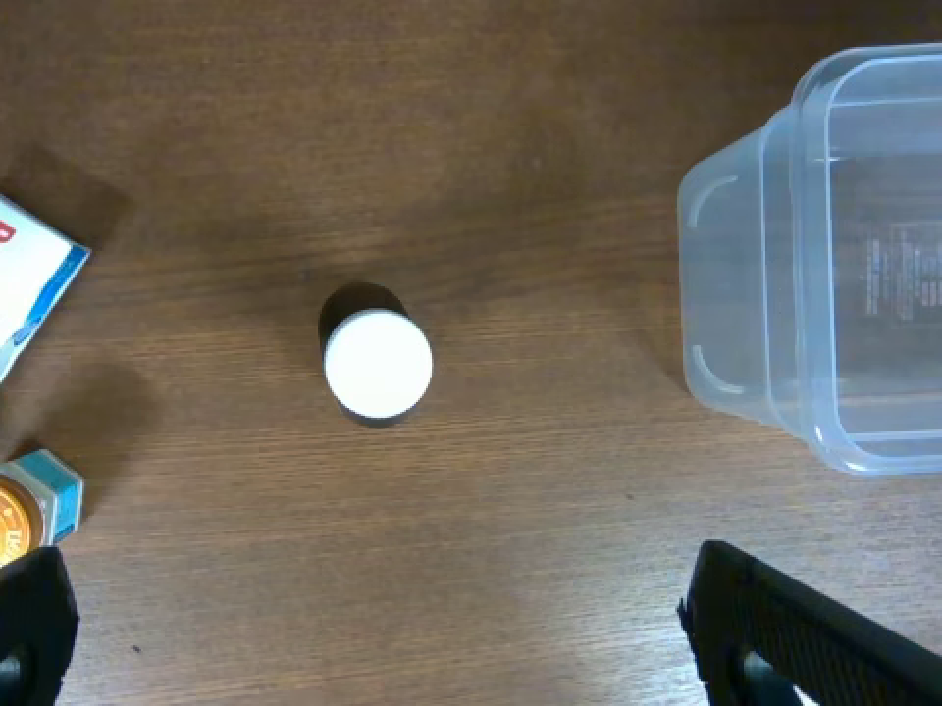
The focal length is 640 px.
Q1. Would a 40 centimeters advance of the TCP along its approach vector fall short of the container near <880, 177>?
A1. No.

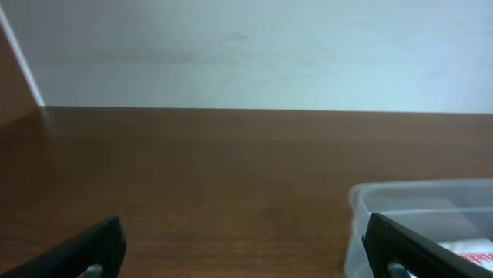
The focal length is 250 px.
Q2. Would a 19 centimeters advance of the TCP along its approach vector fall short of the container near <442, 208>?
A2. No.

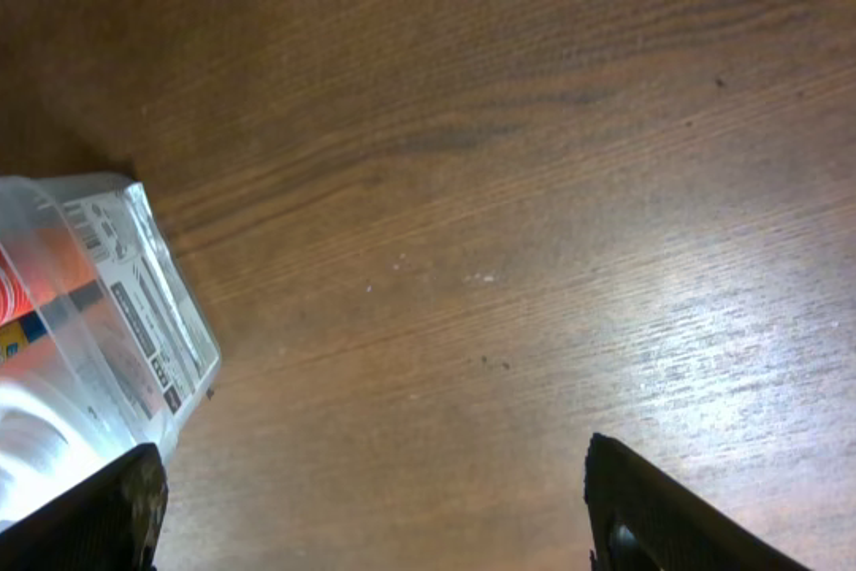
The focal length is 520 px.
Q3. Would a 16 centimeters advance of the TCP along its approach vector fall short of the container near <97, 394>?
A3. No.

